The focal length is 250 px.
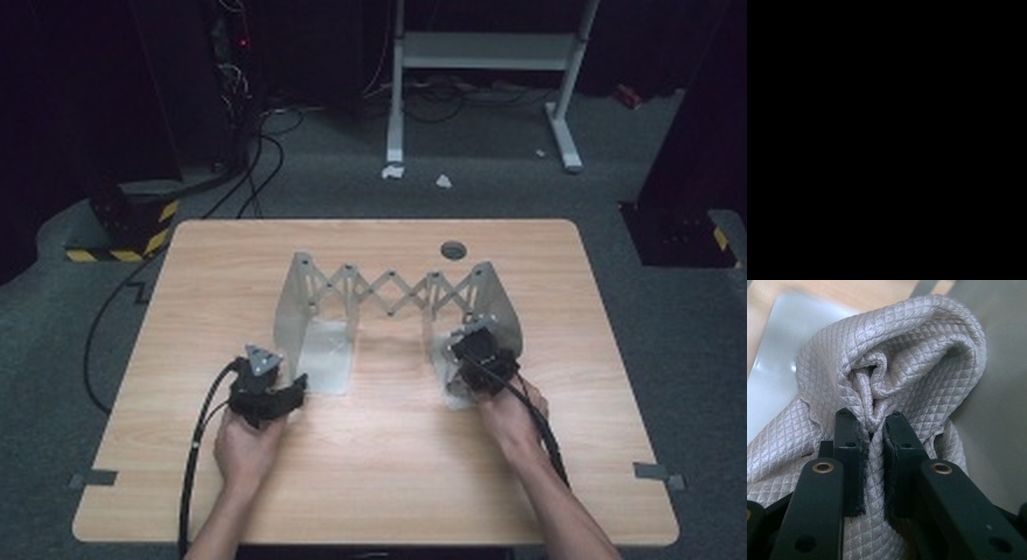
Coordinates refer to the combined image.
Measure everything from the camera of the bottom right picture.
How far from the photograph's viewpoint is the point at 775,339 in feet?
0.392

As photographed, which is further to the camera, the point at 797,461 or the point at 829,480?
the point at 797,461

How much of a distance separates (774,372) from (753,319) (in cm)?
3.1

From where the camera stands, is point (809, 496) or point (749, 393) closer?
point (809, 496)

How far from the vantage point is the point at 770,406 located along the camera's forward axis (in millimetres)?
106

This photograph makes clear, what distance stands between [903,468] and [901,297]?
0.116 meters

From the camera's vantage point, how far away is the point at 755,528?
0.051 meters

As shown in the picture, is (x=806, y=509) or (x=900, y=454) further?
(x=900, y=454)

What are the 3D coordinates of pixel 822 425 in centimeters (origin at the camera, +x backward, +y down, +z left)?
(-9.6, 0.2, 2.5)

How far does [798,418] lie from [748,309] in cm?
7.1

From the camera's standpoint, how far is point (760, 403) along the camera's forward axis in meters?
0.109

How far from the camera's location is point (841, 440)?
0.262 feet

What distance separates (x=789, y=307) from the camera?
127 millimetres

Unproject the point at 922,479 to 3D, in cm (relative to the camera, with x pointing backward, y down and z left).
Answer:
(-7.3, 1.6, -0.9)

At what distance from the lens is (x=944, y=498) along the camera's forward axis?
0.063 m

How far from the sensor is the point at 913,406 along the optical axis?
109 millimetres

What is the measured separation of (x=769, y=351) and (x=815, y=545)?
100 millimetres
